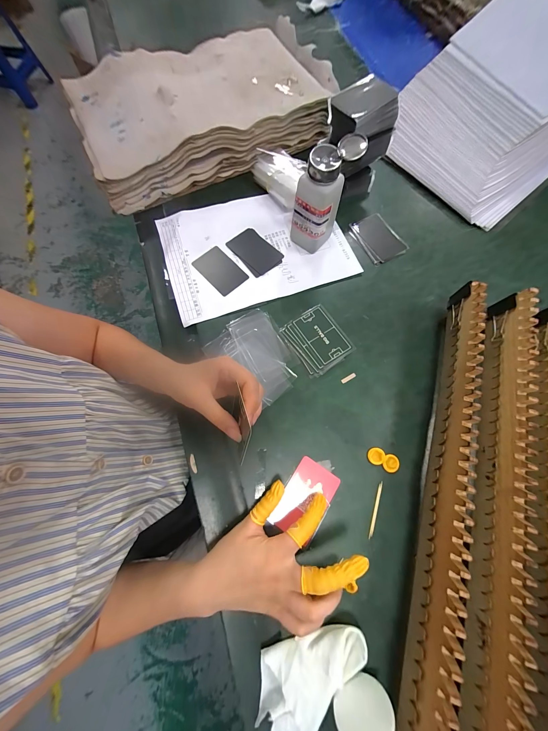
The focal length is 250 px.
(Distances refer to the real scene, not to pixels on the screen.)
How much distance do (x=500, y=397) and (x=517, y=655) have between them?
0.230 meters

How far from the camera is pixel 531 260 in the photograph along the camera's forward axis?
1.334 feet

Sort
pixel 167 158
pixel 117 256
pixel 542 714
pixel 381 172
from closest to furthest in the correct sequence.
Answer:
1. pixel 542 714
2. pixel 167 158
3. pixel 381 172
4. pixel 117 256

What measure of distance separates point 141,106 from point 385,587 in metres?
0.757

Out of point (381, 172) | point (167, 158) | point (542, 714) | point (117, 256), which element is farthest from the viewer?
point (117, 256)

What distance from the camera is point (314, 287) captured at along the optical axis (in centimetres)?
38.8

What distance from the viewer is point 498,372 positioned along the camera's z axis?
0.306m

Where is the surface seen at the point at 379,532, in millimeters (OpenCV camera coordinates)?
(126, 198, 293)

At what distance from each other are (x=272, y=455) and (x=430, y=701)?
240 millimetres

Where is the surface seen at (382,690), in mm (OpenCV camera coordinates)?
(105, 314, 239)

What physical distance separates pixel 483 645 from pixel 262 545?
221 millimetres

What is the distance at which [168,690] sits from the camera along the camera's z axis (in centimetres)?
82.2

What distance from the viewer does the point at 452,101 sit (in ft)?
1.489

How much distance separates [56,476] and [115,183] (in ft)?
1.379

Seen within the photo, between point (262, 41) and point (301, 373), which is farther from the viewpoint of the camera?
point (262, 41)

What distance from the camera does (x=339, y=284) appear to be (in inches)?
15.34

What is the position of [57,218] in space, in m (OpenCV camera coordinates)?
(-1.221, -0.827, 1.389)

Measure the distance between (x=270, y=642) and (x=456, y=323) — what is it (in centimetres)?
43.7

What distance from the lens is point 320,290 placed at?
15.20 inches

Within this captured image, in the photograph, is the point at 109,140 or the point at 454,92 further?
the point at 454,92

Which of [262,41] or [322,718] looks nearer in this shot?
[322,718]

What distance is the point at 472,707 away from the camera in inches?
8.74

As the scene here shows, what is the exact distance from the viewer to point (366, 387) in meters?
0.344
